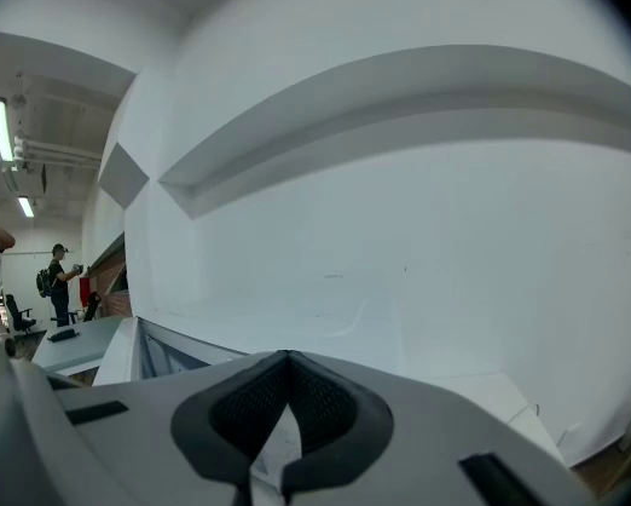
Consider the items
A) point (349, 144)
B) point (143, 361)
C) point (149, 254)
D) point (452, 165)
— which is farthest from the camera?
point (149, 254)

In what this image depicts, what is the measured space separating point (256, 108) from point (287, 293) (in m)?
0.50

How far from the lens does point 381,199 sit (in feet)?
1.40

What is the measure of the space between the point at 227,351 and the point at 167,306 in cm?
59.9

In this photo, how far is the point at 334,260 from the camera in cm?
46.8

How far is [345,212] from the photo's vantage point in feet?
1.50

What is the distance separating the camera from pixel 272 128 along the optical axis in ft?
1.53

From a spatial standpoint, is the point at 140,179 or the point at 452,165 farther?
the point at 140,179

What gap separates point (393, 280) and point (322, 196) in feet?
0.91

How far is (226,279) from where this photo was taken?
0.60 metres

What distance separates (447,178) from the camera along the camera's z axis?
0.37m

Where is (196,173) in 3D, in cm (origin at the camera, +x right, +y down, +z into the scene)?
(-45.3, -31.5, 58.9)

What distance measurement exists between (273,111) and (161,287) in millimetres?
681

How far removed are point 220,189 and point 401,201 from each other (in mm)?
604

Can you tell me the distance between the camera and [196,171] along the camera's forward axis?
1.880 feet

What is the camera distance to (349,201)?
452mm

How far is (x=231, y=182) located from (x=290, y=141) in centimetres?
25.7

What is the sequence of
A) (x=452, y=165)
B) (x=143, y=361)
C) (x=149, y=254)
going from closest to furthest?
(x=143, y=361), (x=452, y=165), (x=149, y=254)

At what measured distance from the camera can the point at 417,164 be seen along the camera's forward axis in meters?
0.39

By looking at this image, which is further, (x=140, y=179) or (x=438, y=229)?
(x=140, y=179)

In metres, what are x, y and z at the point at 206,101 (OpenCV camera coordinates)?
(-0.332, -0.493, 0.424)

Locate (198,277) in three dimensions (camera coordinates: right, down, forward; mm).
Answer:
(-484, 102, 664)

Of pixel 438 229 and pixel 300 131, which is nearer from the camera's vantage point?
pixel 438 229
